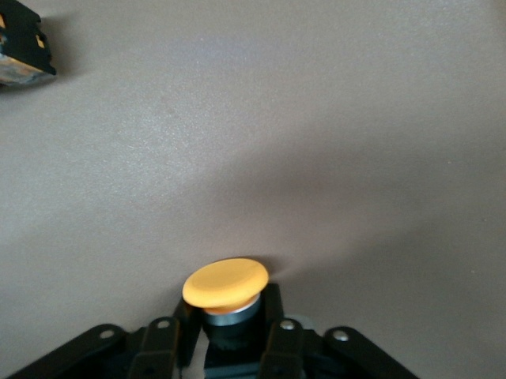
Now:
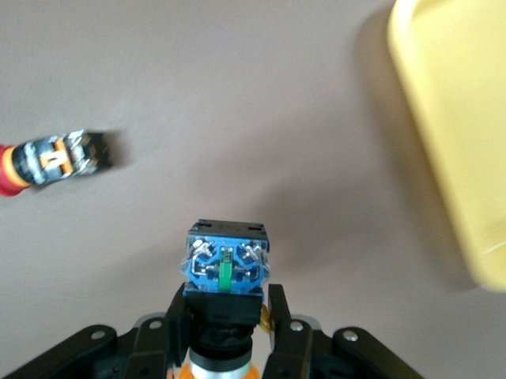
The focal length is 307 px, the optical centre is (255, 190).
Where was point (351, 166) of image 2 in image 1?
[456, 74]
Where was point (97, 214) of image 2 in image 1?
[34, 157]
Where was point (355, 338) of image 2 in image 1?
on the gripper
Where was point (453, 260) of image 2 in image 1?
out of view
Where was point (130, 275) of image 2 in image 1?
[83, 259]
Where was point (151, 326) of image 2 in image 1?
on the gripper
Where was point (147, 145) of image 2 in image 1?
[110, 43]
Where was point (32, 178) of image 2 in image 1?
out of view
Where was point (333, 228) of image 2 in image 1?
[423, 188]
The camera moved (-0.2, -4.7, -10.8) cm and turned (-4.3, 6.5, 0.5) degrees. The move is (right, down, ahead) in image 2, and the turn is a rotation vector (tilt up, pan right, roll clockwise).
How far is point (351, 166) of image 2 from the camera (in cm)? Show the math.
In image 1: (456, 74)
Lens distortion: small
With the camera's turn undone = (456, 74) rotated by (4.3, -6.5, -0.5) degrees = (414, 54)
Shift in y = 54 - 166 = -112 px
Pixels from centre = 54 - 190 = -136 px
Depth = (focal length * move down - pixels from centre * move ahead) / shift = (307 * (-4.7) - (-136) * (-10.8)) / (-112) = (-1442.9 - 1468.8) / (-112) = -2911.7 / (-112) = 26.0 cm
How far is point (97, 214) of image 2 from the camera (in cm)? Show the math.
In image 1: (34, 157)
Lens distortion: small
With the camera's turn undone = (34, 157) rotated by (4.3, -6.5, -0.5) degrees = (-27, 131)
Shift in x = -27 - 97 = -124 px
Pixels from centre = -27 - 255 = -282 px
Depth = (focal length * move right - pixels from centre * move ahead) / shift = (307 * (-0.2) - (-282) * (-10.8)) / (-124) = (-61.4 - 3045.6) / (-124) = -3107 / (-124) = 25.1 cm
